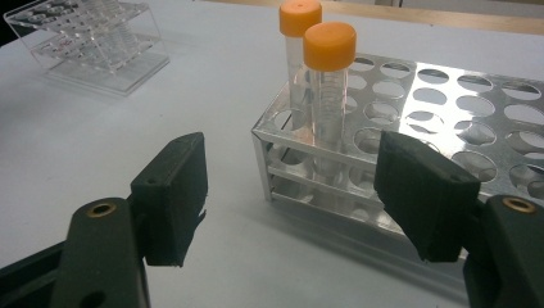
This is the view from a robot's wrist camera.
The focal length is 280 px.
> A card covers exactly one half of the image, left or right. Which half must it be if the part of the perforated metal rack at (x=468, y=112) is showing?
Left.
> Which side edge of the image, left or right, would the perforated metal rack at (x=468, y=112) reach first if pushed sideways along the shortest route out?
Right.
